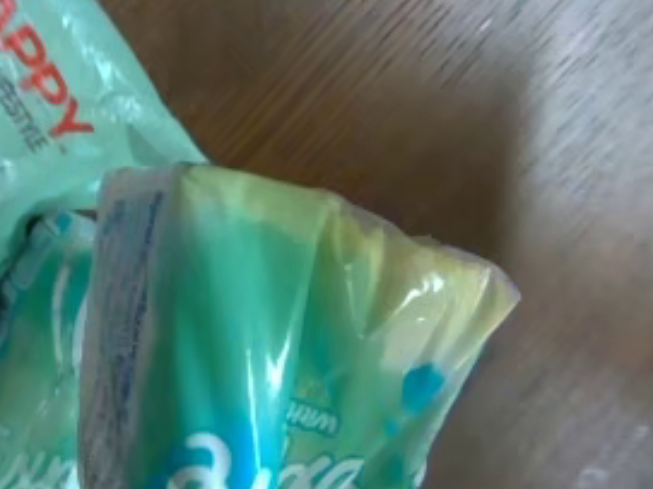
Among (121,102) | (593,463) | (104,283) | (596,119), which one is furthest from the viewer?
(593,463)

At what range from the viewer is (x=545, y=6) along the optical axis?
0.20 m

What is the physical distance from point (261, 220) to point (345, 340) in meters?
0.02

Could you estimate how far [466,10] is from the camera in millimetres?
192

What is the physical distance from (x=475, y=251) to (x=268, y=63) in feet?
0.25

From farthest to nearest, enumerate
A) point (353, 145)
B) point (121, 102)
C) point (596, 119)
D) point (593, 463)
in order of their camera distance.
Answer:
point (593, 463) > point (596, 119) > point (353, 145) > point (121, 102)

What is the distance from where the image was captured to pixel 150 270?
0.258 ft

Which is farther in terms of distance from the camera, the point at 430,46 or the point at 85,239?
the point at 430,46

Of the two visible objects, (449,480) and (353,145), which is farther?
(449,480)

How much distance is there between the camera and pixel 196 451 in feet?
0.24

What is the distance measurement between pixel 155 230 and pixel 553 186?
0.520 ft

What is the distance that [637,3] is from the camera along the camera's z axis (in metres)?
0.22

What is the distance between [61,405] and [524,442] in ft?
0.49

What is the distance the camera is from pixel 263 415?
3.07 inches

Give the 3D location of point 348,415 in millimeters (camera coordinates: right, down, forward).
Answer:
(2, 20, 92)

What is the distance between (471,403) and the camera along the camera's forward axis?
221 mm

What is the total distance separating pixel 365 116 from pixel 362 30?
1.9 cm

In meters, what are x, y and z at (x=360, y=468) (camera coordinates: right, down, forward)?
(0.004, 0.027, 0.096)

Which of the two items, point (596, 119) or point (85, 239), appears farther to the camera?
point (596, 119)

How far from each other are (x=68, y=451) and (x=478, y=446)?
0.13m

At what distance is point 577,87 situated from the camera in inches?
8.40

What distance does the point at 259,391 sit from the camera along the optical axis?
0.08m

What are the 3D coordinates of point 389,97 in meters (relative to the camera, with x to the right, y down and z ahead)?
(0.014, -0.034, 0.187)
